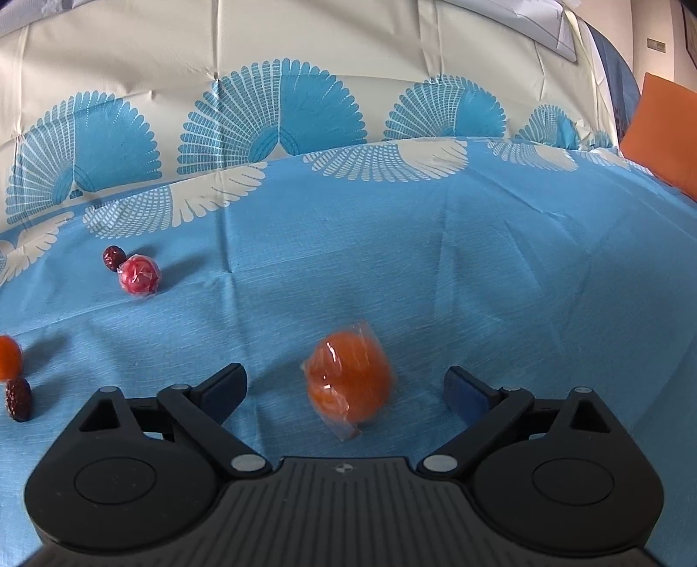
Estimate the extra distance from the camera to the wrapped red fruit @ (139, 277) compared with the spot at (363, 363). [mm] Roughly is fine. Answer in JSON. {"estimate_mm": 79}
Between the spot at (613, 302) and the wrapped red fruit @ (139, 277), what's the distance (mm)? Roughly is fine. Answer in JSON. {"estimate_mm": 348}
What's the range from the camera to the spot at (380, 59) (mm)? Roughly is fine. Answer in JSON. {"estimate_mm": 396}
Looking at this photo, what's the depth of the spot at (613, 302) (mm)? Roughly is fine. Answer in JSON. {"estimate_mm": 186}
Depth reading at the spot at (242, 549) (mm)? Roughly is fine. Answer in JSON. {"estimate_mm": 35}
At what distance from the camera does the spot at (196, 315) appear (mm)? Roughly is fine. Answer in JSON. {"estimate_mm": 188}
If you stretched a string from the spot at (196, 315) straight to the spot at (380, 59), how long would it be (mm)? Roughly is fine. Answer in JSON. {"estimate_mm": 440}
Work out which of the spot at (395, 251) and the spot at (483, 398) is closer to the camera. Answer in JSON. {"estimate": "spot at (483, 398)"}
